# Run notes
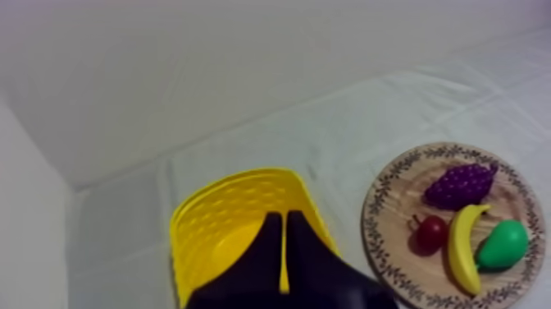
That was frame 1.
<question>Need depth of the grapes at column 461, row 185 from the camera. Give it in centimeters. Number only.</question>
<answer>43.6</answer>
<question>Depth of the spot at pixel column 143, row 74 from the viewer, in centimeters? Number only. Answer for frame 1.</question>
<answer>56.2</answer>
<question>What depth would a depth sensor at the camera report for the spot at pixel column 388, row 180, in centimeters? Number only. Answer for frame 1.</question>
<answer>51.9</answer>
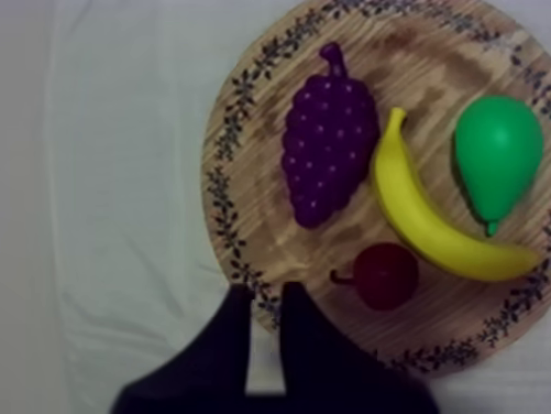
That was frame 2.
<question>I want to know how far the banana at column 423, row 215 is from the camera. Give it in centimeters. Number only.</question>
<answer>28.6</answer>
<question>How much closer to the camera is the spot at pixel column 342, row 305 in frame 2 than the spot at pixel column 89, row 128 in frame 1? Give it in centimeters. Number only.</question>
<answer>23.6</answer>
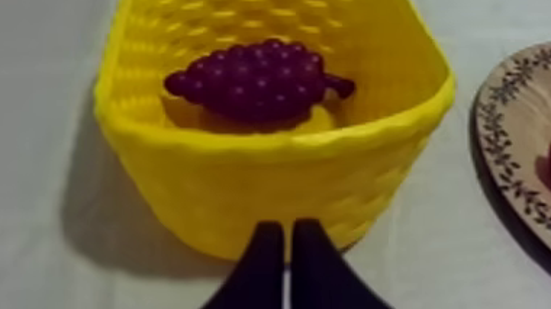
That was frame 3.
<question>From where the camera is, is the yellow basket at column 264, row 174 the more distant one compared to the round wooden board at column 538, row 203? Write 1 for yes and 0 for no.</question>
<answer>0</answer>
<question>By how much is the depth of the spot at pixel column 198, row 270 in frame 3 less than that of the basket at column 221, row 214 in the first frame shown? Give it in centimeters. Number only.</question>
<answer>15.2</answer>
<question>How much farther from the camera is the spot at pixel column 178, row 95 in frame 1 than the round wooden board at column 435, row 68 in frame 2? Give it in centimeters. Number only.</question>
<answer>30.8</answer>
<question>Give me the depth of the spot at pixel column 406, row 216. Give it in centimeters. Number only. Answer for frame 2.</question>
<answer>29.0</answer>
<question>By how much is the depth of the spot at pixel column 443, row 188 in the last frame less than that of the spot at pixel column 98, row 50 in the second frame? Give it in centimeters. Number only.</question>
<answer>5.9</answer>
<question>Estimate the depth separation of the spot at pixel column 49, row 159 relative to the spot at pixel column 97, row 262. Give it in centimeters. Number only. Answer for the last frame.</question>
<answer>6.3</answer>
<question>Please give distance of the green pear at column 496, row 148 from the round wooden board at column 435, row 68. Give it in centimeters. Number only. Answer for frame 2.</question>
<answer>10.0</answer>
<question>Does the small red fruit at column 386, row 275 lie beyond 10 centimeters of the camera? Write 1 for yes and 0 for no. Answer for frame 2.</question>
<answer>1</answer>
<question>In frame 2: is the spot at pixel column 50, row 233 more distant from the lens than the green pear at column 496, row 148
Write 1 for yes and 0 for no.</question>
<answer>1</answer>
